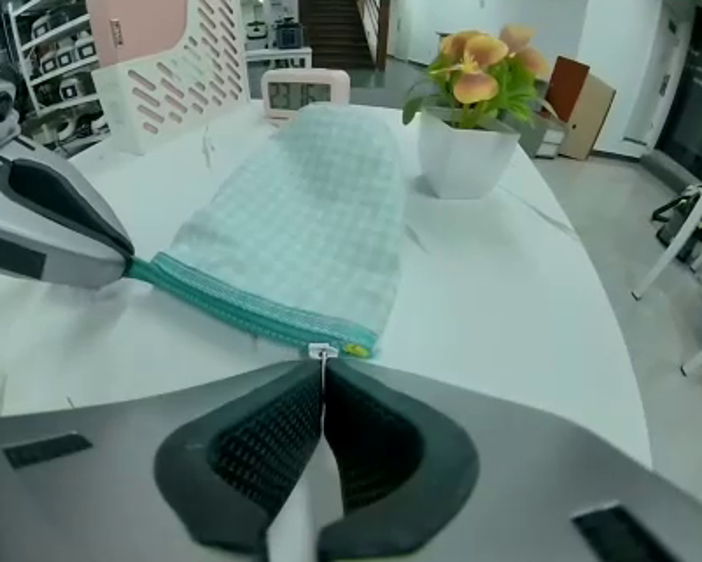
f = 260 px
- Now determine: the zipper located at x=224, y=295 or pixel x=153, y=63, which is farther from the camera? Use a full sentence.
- From the camera's viewpoint, the farther of the zipper located at x=224, y=295 and pixel x=153, y=63 is pixel x=153, y=63.
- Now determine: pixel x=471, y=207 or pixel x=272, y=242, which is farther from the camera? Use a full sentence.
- From the camera's viewpoint, the farther of pixel x=471, y=207 and pixel x=272, y=242 is pixel x=471, y=207.
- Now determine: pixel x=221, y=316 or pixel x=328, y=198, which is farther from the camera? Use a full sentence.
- From the camera's viewpoint, the farther of pixel x=221, y=316 and pixel x=328, y=198 is pixel x=328, y=198.
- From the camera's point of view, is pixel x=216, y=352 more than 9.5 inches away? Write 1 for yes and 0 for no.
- 0
